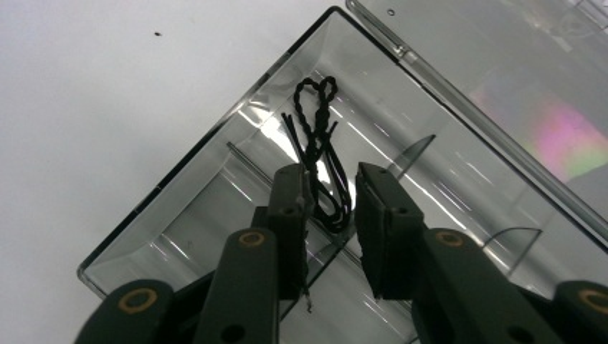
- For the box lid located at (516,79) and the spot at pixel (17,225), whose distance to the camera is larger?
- the box lid located at (516,79)
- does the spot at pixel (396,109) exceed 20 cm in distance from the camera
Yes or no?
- no
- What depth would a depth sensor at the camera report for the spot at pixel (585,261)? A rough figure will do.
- 15 cm
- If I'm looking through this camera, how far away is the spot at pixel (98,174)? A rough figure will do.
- 14 cm
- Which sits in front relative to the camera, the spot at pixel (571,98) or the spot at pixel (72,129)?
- the spot at pixel (72,129)
